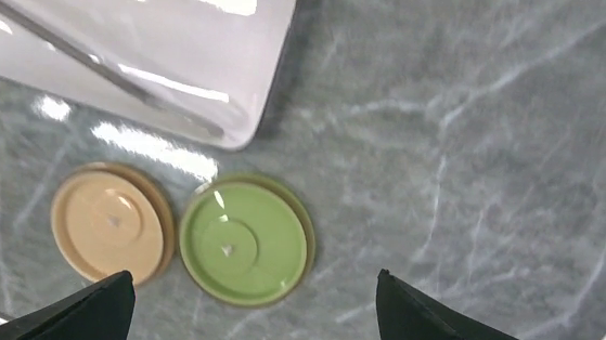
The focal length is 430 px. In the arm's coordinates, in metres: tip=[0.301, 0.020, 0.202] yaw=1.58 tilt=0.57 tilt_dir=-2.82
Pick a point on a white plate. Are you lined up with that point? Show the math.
White plate: at (197, 37)
Going straight down, the gripper lands at: (311, 172)
Gap right in the image ~ -0.082 m
Gap up in the image ~ 0.096 m
Image right, in the arm's axes = (cos(yaw), sin(yaw)) = (cos(1.58), sin(1.58)) = (-0.009, 1.000)
Image up, in the arm's axes = (-sin(yaw), cos(yaw)) = (-1.000, -0.009)
Move = gap right * image right + gap up * image up = -0.082 * (-0.009, 1.000) + 0.096 * (-1.000, -0.009) = (-0.095, -0.083) m
New position = tip + move = (0.301, 0.020) + (-0.095, -0.083) = (0.206, -0.063) m
Distance to move = sqrt((-0.095)**2 + (-0.083)**2) = 0.126 m
Lined up (within 0.02 m)? 0.126 >= 0.02, so no
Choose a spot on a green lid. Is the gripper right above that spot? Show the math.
Green lid: at (243, 243)
Going straight down, the gripper lands at: (311, 172)
Gap right in the image ~ -0.053 m
Gap up in the image ~ -0.058 m
Image right, in the arm's axes = (cos(yaw), sin(yaw)) = (cos(1.58), sin(1.58)) = (-0.009, 1.000)
Image up, in the arm's axes = (-sin(yaw), cos(yaw)) = (-1.000, -0.009)
Move = gap right * image right + gap up * image up = -0.053 * (-0.009, 1.000) + (-0.058) * (-1.000, -0.009) = (0.058, -0.052) m
New position = tip + move = (0.301, 0.020) + (0.058, -0.052) = (0.359, -0.032) m
Distance to move = sqrt(0.058**2 + (-0.052)**2) = 0.078 m
Lined up (within 0.02 m)? 0.078 >= 0.02, so no
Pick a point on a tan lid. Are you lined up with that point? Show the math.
Tan lid: at (105, 225)
Going straight down, the gripper lands at: (311, 172)
Gap right in the image ~ -0.174 m
Gap up in the image ~ -0.051 m
Image right, in the arm's axes = (cos(yaw), sin(yaw)) = (cos(1.58), sin(1.58)) = (-0.009, 1.000)
Image up, in the arm's axes = (-sin(yaw), cos(yaw)) = (-1.000, -0.009)
Move = gap right * image right + gap up * image up = -0.174 * (-0.009, 1.000) + (-0.051) * (-1.000, -0.009) = (0.053, -0.174) m
New position = tip + move = (0.301, 0.020) + (0.053, -0.174) = (0.354, -0.154) m
Distance to move = sqrt(0.053**2 + (-0.174)**2) = 0.182 m
Lined up (within 0.02 m)? 0.182 >= 0.02, so no
